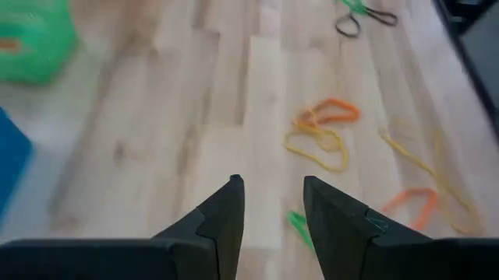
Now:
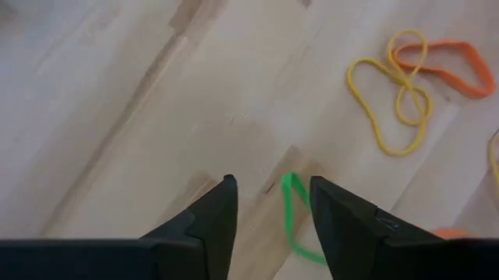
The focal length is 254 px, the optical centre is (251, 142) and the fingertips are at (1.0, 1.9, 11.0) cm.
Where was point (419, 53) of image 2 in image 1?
[311, 115]
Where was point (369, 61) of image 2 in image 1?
[291, 132]
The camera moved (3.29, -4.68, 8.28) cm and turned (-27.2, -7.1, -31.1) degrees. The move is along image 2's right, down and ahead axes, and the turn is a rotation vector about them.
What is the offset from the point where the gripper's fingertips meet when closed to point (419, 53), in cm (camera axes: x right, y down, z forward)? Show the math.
Same point in image 1: (311, 115)
Lens distortion: small, but the point shifts too little to triangulate reliably
Estimated depth ≈ 17.6 cm
Right of the camera ≈ 11.8 cm
Down from the camera ≈ -6.3 cm
From the fingertips = (right, down, depth) - fingertips = (11.8, -6.3, 17.6) - (1.0, 1.9, 11.0) = (10.8, -8.2, 6.6) cm
Would closing now pinch that exact spot? no
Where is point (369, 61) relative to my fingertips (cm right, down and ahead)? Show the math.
Same point in image 1: (291, 132)
Lens distortion: small
Without the rotation = (291, 132) rotated by (27.2, 7.1, 31.1) degrees = (365, 40)
Disparity in y = 40 - 61 = -21 px
Pixels from centre = 40 - 142 = -102 px
Depth = (focal length * move down - pixels from centre * move ahead) / disparity = (254 * (-4.68) - (-102) * 8.28) / (-21) = (-1188.72 - (-844.56)) / (-21) = -344.16 / (-21) = 16.4 cm
Right of the camera = (x - centre x) * depth / focal length = (369 - 251) * 16.4 / 254 = 7.6 cm
Down from the camera = (y - centre y) * depth / focal length = (61 - 142) * 16.4 / 254 = -5.2 cm
From the fingertips = (right, down, depth) - fingertips = (7.6, -5.2, 16.4) - (1.0, 1.9, 11.0) = (6.6, -7.1, 5.4) cm
Would closing now pinch that exact spot? no
